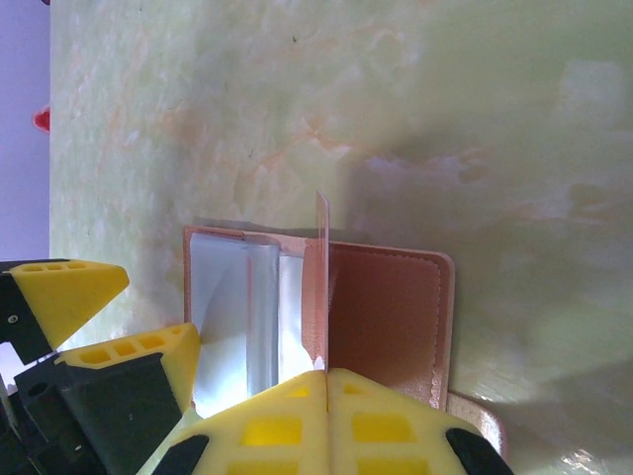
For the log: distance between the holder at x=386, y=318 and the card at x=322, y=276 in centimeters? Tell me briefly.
~2.7 centimetres
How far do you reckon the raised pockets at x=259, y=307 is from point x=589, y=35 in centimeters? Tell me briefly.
Around 14.0 centimetres, point to point.
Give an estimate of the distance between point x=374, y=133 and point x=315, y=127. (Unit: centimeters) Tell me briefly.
About 3.0 centimetres, straight-line.
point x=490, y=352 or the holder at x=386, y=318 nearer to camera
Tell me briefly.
Point x=490, y=352 sits closer.
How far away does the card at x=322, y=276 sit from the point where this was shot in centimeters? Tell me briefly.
Roughly 13.7 centimetres from the viewpoint.
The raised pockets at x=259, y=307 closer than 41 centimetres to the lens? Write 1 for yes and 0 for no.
1
